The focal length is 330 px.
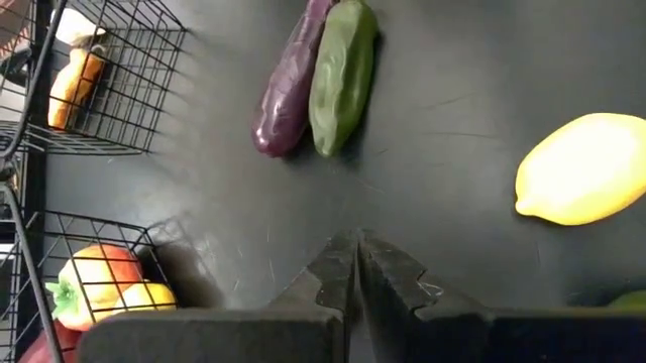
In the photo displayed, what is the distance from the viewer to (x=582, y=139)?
0.17m

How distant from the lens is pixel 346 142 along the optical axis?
0.27 meters

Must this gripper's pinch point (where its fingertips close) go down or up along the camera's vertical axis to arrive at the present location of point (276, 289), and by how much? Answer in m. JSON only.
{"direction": "down", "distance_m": 0.071}

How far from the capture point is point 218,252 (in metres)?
0.31

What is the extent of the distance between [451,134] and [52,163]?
55.3 centimetres

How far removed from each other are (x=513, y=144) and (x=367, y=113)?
108 mm

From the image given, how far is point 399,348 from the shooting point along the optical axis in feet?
0.21

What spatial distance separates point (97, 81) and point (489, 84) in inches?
19.59

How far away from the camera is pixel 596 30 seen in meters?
0.20

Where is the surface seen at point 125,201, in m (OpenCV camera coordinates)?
(-0.240, 0.019, 0.388)

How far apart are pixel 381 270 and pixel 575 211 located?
0.472 ft

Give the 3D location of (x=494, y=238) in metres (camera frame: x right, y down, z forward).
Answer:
(0.110, 0.035, 0.213)

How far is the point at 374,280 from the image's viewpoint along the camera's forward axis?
3.12 inches

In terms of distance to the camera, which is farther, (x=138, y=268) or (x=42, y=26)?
(x=42, y=26)

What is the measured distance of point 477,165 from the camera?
22.4cm

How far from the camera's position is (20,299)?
43.0 cm

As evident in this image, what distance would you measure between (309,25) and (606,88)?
209 mm

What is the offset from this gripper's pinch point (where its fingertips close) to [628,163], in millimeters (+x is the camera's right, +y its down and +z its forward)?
(133, -29, 43)

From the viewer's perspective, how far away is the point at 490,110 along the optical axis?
225mm

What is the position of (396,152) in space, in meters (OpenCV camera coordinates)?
(0.054, -0.025, 0.250)

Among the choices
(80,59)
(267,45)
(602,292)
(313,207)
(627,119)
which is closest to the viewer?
(627,119)

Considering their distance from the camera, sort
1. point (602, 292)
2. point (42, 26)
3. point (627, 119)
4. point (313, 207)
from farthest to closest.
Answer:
point (42, 26) → point (313, 207) → point (602, 292) → point (627, 119)

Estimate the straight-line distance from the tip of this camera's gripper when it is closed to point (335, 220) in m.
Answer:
0.15

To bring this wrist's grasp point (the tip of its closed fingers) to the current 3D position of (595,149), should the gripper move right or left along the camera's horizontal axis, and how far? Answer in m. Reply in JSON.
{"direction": "right", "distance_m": 0.123}

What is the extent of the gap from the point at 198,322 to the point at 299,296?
0.03m

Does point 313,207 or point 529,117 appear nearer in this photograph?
point 529,117

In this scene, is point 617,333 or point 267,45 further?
point 267,45
